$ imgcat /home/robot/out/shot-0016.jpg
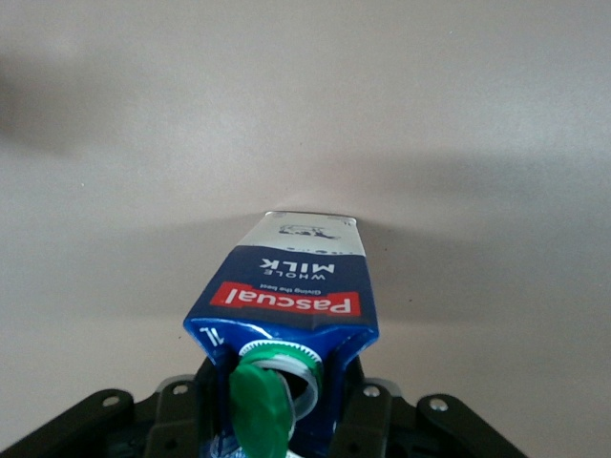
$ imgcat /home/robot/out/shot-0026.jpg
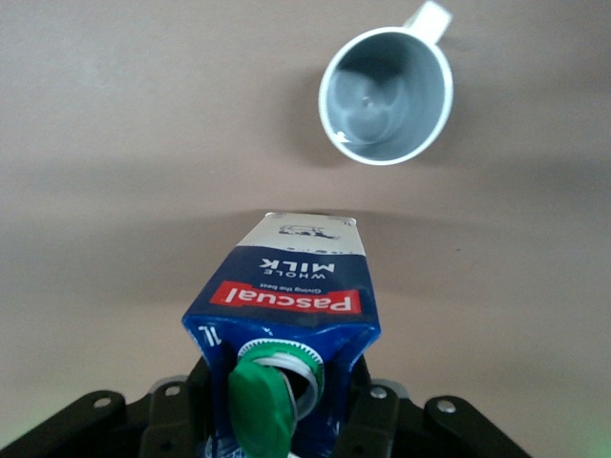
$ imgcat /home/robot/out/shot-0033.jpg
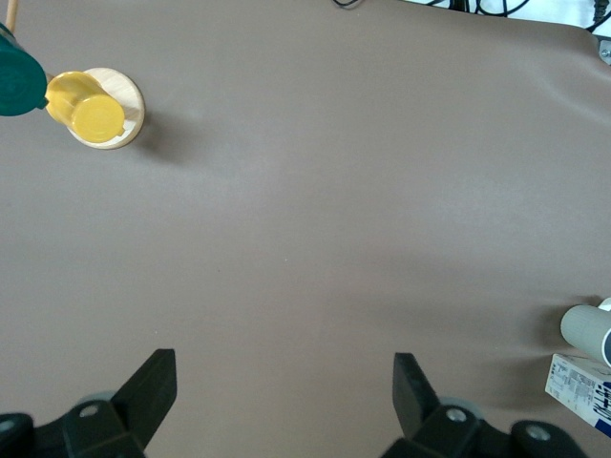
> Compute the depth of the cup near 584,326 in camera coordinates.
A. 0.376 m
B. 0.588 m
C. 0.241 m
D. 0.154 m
B. 0.588 m
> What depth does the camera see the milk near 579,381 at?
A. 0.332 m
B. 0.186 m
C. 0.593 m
C. 0.593 m
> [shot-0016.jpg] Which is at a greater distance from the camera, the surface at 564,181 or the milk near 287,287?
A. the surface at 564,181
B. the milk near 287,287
A. the surface at 564,181
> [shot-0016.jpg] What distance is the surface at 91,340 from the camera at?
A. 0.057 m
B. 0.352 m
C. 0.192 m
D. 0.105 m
B. 0.352 m
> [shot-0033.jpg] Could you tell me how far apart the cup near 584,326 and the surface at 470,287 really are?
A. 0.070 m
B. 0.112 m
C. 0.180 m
C. 0.180 m
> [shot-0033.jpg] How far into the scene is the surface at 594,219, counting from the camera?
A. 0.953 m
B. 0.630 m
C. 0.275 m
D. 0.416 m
B. 0.630 m
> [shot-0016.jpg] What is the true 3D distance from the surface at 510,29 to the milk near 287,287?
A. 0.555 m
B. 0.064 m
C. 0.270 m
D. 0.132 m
C. 0.270 m
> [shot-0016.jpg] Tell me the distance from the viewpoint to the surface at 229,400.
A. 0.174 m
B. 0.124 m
B. 0.124 m
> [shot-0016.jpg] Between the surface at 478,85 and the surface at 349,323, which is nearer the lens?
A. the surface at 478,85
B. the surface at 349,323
B. the surface at 349,323
